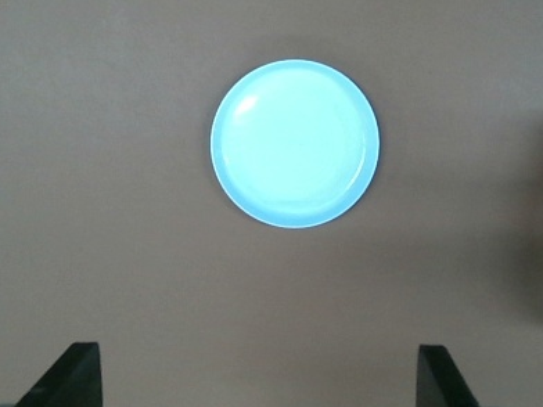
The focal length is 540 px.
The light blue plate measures 186 millimetres across.
